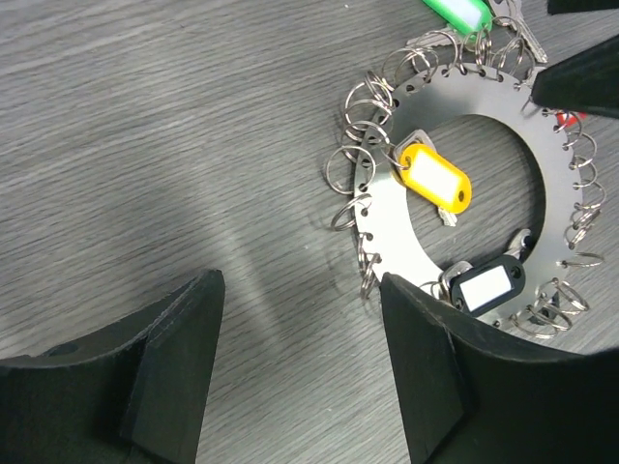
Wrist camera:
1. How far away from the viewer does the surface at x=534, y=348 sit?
approximately 0.072 m
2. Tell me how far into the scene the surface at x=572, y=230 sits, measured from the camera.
approximately 0.210 m
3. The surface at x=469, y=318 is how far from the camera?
approximately 0.096 m
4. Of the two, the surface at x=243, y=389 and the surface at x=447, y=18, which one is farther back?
the surface at x=447, y=18
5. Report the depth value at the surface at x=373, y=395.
approximately 0.177 m
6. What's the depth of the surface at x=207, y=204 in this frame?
approximately 0.154 m
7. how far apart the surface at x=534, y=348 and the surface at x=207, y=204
approximately 0.123 m
